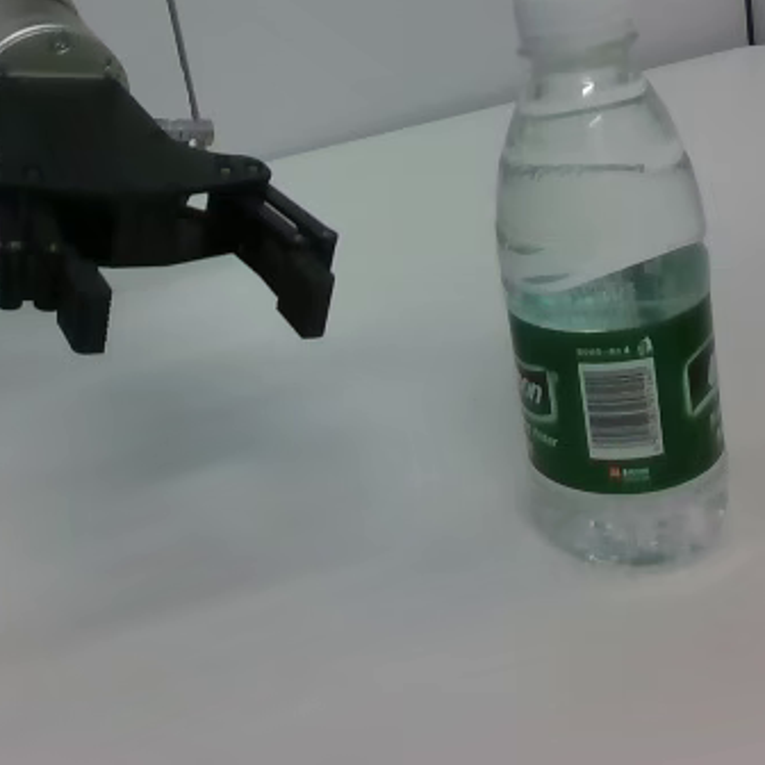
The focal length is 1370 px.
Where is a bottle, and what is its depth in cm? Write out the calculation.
Position in the image: (615, 356)
Opposite edges: (501, 277), (707, 258)
Size in pixels = √((707 − 501)² + (277 − 258)²) = 207 px
True size ≈ 5.9 cm
Distance = focal length × true size ÷ size in pixels = 1370 × 5.9 ÷ 207 = 39.0 cm
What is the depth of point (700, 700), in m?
0.368
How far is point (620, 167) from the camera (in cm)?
38.5
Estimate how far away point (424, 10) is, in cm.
92.3
